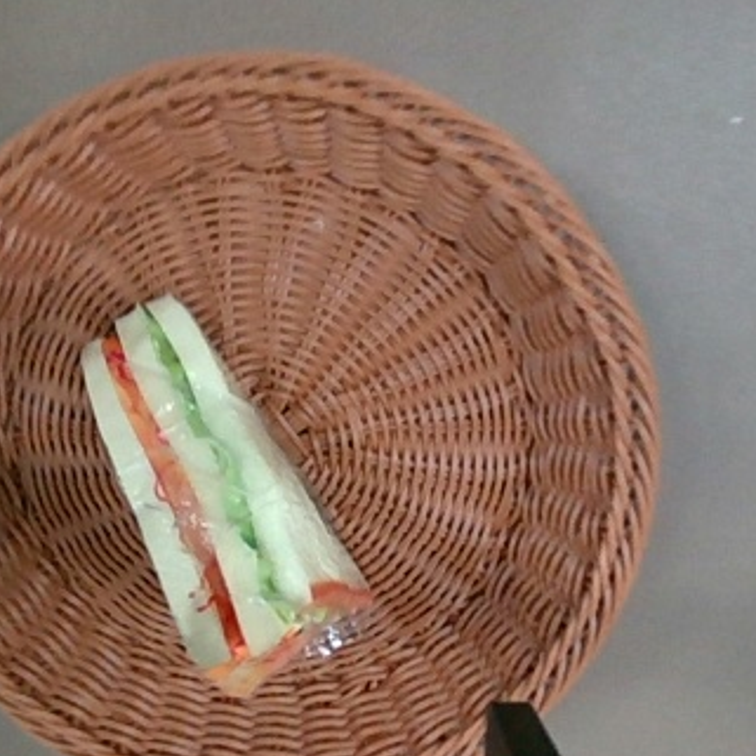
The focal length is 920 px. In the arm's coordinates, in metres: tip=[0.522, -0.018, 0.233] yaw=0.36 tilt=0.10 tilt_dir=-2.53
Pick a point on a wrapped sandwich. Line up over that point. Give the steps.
Wrapped sandwich: at (213, 502)
Where the gripper would land: (295, 495)
Gap right in the image ≈ -0.027 m
Gap up in the image ≈ -0.001 m
Image right, in the arm's axes = (cos(yaw), sin(yaw)) = (cos(0.36), sin(0.36)) = (0.936, 0.352)
Image up, in the arm's axes = (-sin(yaw), cos(yaw)) = (-0.352, 0.936)
Move = gap right * image right + gap up * image up = -0.027 * (0.936, 0.352) + (-0.001) * (-0.352, 0.936) = (-0.025, -0.010) m
Goal = tip + move = (0.522, -0.018) + (-0.025, -0.010) = (0.497, -0.028) m
Length of the move = sqrt((-0.025)^2 + (-0.010)^2) = 0.027 m
Lined up before moving (within 0.02 m)? 0.027 >= 0.02, so no
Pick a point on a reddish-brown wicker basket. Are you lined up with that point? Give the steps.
Reddish-brown wicker basket: at (521, 293)
Where the gripper would land: (295, 495)
Gap right in the image ≈ 0.080 m
Gap up in the image ≈ 0.064 m
Image right, in the arm's axes = (cos(yaw), sin(yaw)) = (cos(0.36), sin(0.36)) = (0.936, 0.352)
Image up, in the arm's axes = (-sin(yaw), cos(yaw)) = (-0.352, 0.936)
Move = gap right * image right + gap up * image up = 0.080 * (0.936, 0.352) + 0.064 * (-0.352, 0.936) = (0.052, 0.088) m
Goal = tip + move = (0.522, -0.018) + (0.052, 0.088) = (0.574, 0.070) m
Length of the move = sqrt(0.052^2 + 0.088^2) = 0.102 m
Lined up (within 0.02 m)? 0.102 >= 0.02, so no
